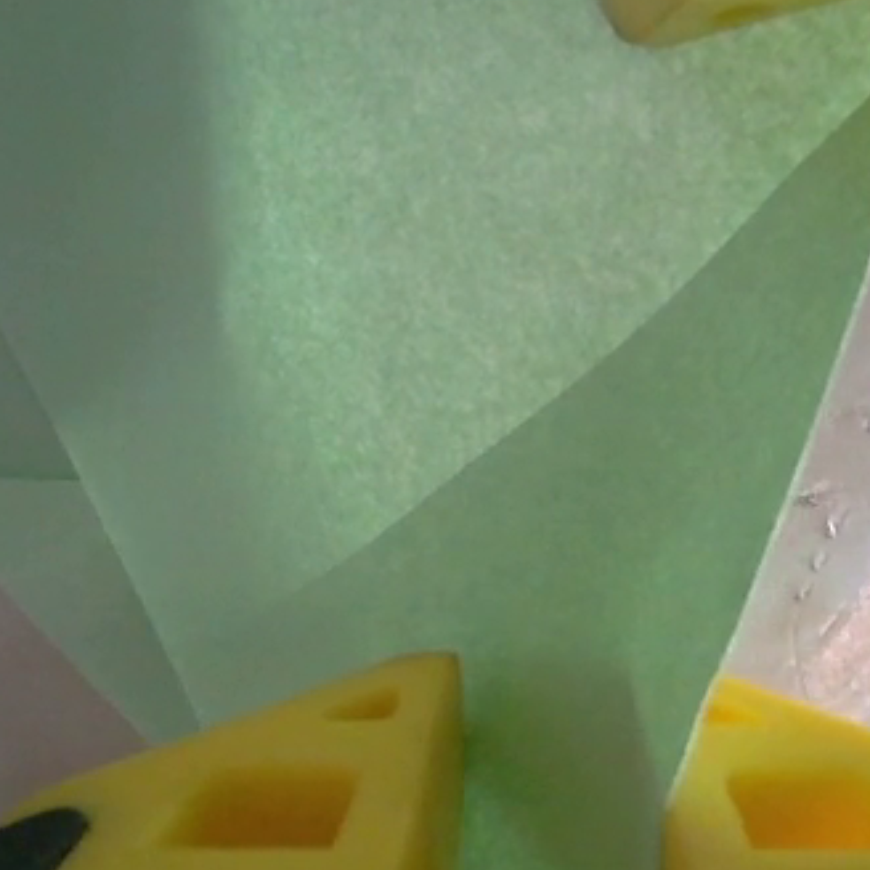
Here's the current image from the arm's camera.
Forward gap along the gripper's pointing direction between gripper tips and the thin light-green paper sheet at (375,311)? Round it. 3 centimetres
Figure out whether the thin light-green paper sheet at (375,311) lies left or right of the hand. Left
